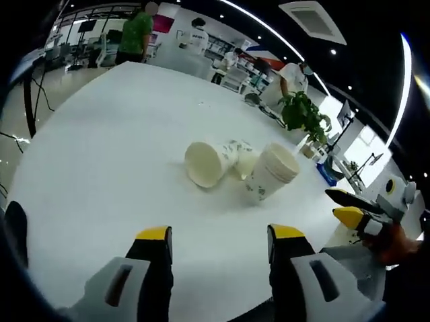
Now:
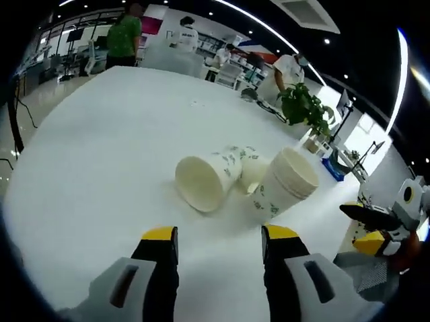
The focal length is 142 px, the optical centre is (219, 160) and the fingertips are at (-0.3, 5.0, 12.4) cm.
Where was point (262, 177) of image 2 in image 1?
[253, 166]
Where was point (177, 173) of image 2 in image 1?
[186, 155]
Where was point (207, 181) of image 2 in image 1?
[210, 161]
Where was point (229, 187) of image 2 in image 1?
[226, 167]
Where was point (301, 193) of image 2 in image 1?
[284, 178]
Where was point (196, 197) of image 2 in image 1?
[199, 176]
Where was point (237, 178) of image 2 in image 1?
[233, 163]
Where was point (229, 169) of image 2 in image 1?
[227, 154]
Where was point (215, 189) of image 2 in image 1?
[216, 169]
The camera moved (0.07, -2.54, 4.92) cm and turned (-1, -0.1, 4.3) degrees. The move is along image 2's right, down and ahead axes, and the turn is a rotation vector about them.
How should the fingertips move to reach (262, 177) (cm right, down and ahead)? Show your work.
In image 1: (253, 166)
Lens distortion: too large to triangulate
Estimated depth ≈ 21.2 cm
Right of the camera = (x - centre x) × depth / focal length = (262 - 219) × 21.2 / 142 = 6.4 cm
Down from the camera = (y - centre y) × depth / focal length = (177 - 160) × 21.2 / 142 = 2.5 cm
Offset = (right, down, depth) - fingertips = (6.4, 2.5, 21.2) - (-0.3, 5.0, 12.4) = (6.7, -2.5, 8.8) cm
If I closed now, would that point be between the fingertips? no
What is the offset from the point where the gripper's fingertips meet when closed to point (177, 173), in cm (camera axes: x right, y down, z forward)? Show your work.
In image 1: (186, 155)
Lens distortion: small
Corrected for the turn = (186, 155) rotated by (1, 0.1, -4.3) degrees = (186, 155)
Disparity in y = 155 - 173 = -18 px
Pixels from centre = 155 - 160 = -5 px
Depth = (focal length × move down - pixels from centre × move ahead) / disparity = (142 × (-2.54) - (-5) × 4.92) / (-18) = (-360.68 - (-24.6)) / (-18) = -336.08 / (-18) = 18.7 cm
Right of the camera ≈ -5.8 cm
Down from the camera ≈ 1.7 cm
Offset = (right, down, depth) - fingertips = (-5.8, 1.7, 18.7) - (-0.3, 5.0, 12.4) = (-5.5, -3.3, 6.3) cm
If I closed now, would that point be between the fingertips? no
